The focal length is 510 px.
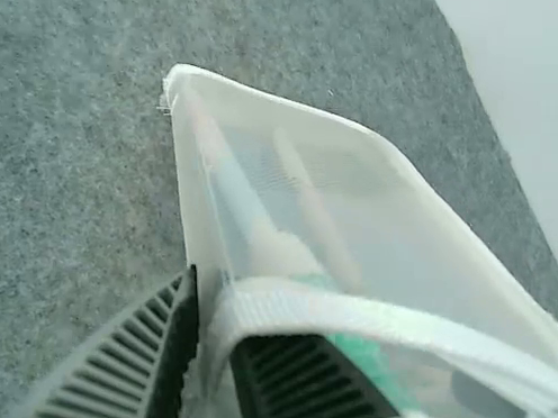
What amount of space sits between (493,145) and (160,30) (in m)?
0.30

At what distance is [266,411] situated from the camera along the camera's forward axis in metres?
0.09

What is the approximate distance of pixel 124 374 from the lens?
0.302 feet

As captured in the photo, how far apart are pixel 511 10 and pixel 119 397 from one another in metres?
0.43

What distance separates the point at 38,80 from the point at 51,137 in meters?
0.03

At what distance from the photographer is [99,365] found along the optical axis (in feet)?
0.31

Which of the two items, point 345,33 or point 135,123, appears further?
point 345,33

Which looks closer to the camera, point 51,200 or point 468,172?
point 51,200

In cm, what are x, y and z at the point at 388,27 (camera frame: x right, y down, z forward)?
(8.4, -14.0, 40.4)

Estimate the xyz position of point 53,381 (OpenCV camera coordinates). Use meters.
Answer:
(-0.040, 0.031, 0.088)

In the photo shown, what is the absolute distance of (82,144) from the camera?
0.24 m

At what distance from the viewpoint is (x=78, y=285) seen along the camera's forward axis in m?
0.23

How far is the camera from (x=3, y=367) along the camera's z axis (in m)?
0.21

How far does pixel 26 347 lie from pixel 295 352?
0.534 feet

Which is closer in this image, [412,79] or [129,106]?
[129,106]

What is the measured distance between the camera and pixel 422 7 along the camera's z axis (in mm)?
424

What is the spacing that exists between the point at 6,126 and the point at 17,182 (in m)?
0.03

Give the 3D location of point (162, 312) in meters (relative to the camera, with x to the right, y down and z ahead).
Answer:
(-0.027, 0.024, 0.114)

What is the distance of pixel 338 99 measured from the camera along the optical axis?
1.167ft

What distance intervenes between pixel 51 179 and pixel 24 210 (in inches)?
0.74

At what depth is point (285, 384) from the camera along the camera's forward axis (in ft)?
0.30
